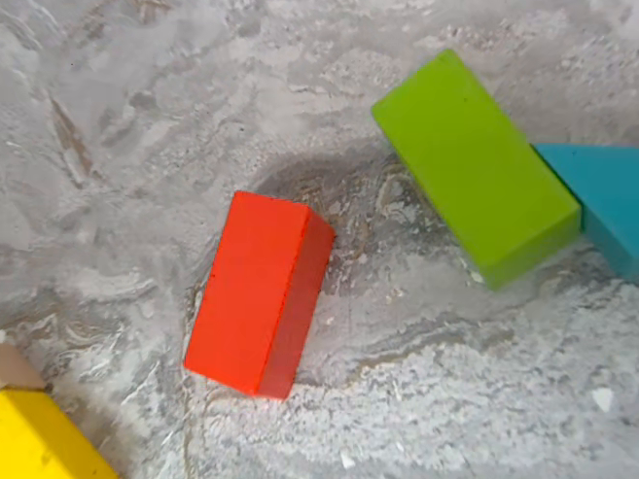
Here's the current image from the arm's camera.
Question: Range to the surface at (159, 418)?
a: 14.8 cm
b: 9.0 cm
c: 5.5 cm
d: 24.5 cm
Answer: d

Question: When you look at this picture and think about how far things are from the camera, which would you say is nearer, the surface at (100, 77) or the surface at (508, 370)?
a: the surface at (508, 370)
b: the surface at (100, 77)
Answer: a

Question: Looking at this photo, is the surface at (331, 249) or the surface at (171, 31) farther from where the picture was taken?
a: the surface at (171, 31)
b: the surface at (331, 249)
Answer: a

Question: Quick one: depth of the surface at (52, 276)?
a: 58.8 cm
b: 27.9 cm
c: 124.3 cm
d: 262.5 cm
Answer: b

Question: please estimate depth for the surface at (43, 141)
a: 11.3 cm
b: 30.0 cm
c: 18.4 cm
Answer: b

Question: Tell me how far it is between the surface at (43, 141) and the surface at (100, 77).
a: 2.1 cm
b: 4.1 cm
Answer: b

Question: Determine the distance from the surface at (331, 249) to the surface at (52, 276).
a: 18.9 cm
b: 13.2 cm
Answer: b

